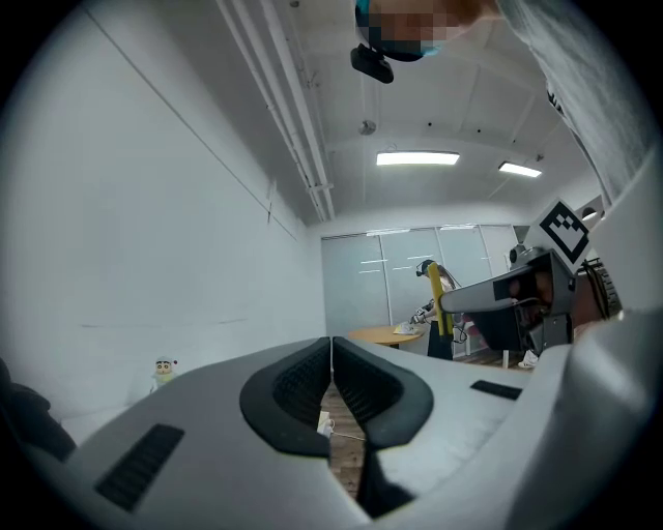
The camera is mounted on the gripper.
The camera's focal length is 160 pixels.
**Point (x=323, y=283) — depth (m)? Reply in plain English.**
Roughly 2.59 m.

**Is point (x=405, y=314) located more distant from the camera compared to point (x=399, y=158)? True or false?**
true

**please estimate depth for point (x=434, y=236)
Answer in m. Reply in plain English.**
It's about 2.45 m away.

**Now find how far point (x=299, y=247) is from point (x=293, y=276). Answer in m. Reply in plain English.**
~0.58 m

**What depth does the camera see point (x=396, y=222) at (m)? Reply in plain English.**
I'd say 2.64 m.

